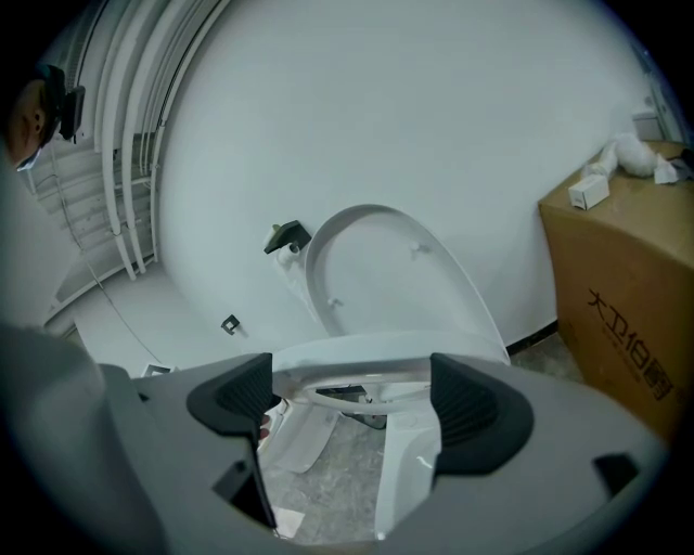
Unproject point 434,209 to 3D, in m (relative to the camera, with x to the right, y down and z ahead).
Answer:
(0.273, -0.205, 0.450)

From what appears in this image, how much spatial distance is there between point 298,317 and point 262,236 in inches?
18.73

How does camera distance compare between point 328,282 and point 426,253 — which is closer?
point 426,253

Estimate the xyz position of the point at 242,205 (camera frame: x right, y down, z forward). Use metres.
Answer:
(-0.502, -0.343, 0.681)

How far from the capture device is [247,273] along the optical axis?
35.11 inches

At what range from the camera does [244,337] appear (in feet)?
4.446

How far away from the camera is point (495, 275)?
0.461 m

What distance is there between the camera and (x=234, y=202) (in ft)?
2.262

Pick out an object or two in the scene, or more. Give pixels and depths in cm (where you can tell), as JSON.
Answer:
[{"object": "lid", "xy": [380, 271], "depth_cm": 37.7}, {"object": "seat", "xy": [358, 356]}]

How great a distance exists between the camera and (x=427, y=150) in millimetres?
377

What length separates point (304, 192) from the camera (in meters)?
0.563

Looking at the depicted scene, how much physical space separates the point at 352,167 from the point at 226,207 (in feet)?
2.328

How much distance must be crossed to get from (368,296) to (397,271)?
0.321 ft

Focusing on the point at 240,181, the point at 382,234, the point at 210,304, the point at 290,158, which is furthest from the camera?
the point at 210,304

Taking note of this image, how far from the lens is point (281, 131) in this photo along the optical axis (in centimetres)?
47.4

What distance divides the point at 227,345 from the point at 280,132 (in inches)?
89.53

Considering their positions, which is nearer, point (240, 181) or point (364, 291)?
point (364, 291)

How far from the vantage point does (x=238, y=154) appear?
1.851 ft
